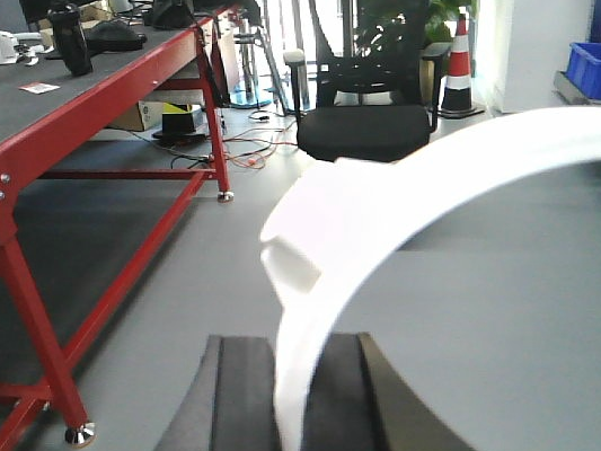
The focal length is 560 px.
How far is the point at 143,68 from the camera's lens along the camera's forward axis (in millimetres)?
1815

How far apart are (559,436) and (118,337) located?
1.30 m

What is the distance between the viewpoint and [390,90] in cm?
239.1

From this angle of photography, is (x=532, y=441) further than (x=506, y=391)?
No

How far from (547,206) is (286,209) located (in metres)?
2.38

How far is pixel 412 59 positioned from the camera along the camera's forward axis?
2.32m

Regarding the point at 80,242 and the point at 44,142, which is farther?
the point at 80,242

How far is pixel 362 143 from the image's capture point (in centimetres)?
203.8

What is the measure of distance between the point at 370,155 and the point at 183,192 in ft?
2.90

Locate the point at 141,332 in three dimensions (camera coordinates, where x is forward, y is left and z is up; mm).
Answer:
(1842, 523, -351)

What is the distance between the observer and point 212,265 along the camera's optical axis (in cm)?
213.8

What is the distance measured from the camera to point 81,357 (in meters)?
1.76

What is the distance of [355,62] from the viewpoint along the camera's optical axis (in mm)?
2375

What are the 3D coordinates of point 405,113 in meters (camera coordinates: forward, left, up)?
(2.217, -0.411, 0.442)

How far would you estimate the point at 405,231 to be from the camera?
0.272 feet

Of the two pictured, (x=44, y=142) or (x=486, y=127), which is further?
(x=44, y=142)

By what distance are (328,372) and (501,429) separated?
4.729 ft

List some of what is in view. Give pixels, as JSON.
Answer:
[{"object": "striped traffic cone", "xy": [460, 65]}]
